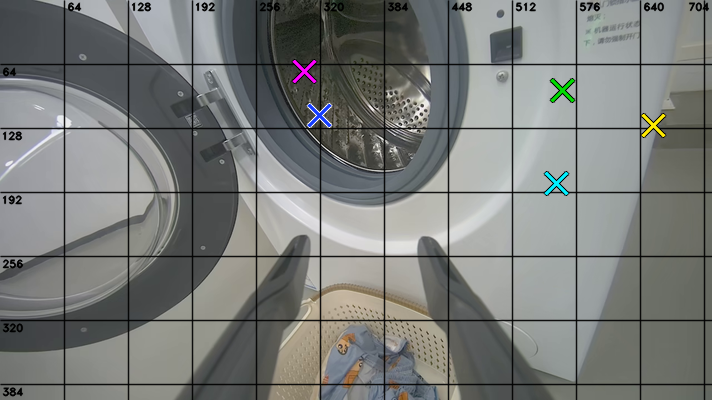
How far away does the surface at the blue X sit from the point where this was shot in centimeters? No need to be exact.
55

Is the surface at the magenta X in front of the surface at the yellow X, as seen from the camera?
No.

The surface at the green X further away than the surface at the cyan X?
No.

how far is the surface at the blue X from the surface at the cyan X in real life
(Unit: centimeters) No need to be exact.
44

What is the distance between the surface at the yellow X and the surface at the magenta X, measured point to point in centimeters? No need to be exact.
53

